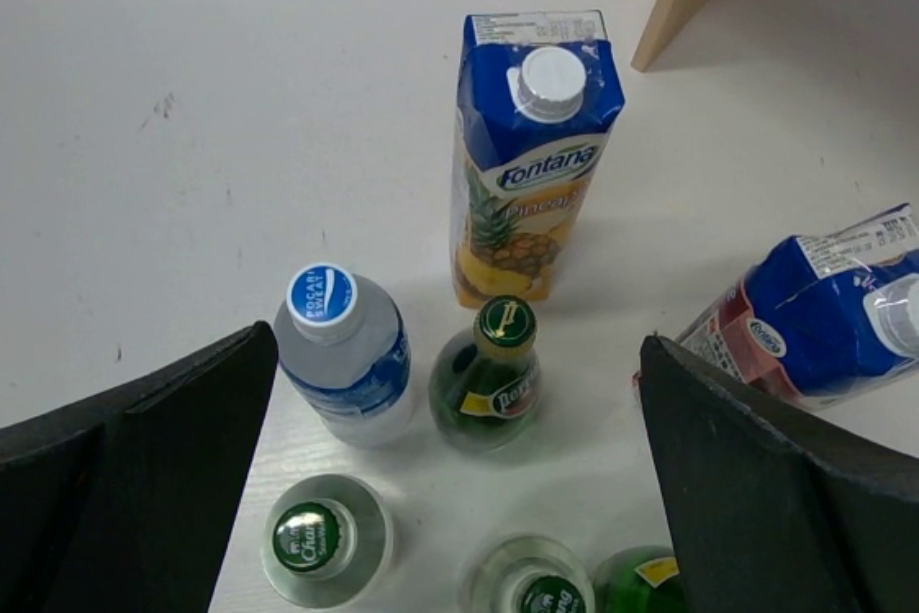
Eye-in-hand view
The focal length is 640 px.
1. How far are you from the green cap at 307,535? Measure from the fingertips.
1. 9.9 cm
2. 15.7 cm
2
2. Tell me the sideways distance I'd have to cover to line up with the green bottle at 485,371.
Right: 0.7 cm.
3. Along the approach direction, how far must the gripper still advance to reach the green bottle at 485,371?
1. 4.9 cm
2. 8.4 cm
3. 24.8 cm
4. 14.5 cm
2
